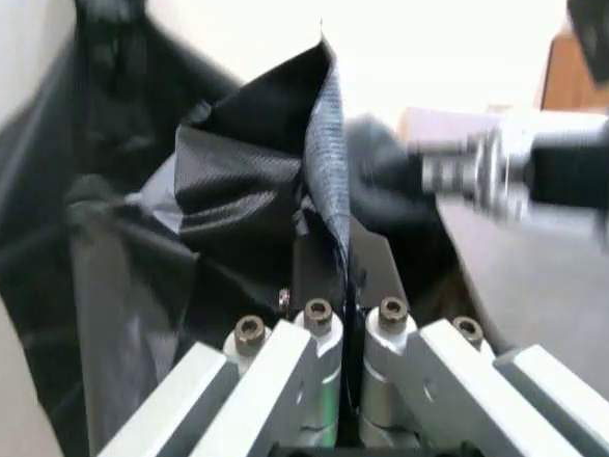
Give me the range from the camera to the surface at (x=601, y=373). 55.3cm
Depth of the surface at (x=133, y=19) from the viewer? 29.9cm
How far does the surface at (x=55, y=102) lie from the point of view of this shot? 26.4cm
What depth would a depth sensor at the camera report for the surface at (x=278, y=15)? 44.4cm
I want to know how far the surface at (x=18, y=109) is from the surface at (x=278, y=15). 29.7cm
